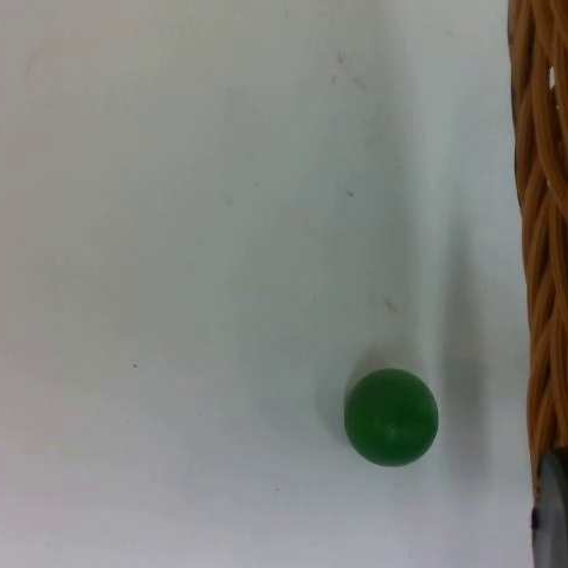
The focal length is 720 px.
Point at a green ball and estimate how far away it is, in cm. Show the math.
Location: (389, 414)
Endpoints: (391, 368), (391, 466)
Span in pixels = 466 - 368 = 98 px
Real span ≈ 4.5 cm
Distance = focal length · real span / span in pixels = 720 · 4.5 / 98 = 33.1 cm
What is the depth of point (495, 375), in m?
0.39
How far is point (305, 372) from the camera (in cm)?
33.9
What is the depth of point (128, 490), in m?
0.30
